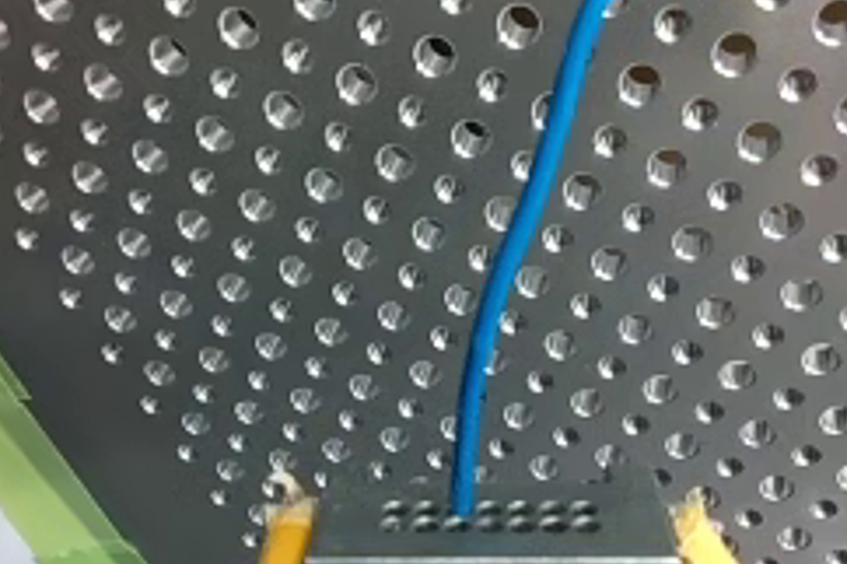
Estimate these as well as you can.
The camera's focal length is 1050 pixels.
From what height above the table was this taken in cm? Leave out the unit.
21.8
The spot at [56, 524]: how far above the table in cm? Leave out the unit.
0.0
